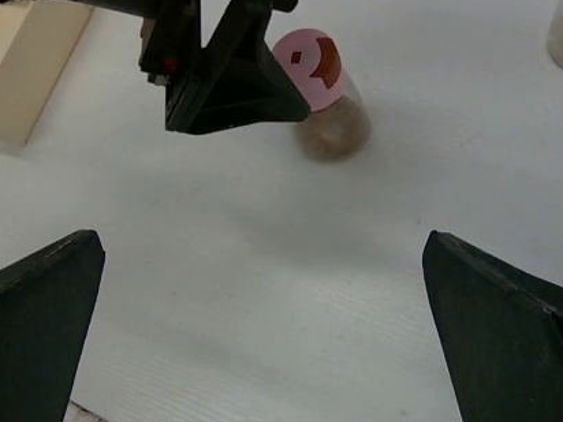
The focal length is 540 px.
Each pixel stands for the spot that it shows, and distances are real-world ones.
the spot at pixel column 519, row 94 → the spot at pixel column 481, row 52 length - 48 mm
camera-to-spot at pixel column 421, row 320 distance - 379 mm
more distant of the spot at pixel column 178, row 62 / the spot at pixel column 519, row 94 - the spot at pixel column 519, row 94
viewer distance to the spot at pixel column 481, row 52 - 430 mm
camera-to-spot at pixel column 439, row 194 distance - 403 mm
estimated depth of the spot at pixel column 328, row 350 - 389 mm
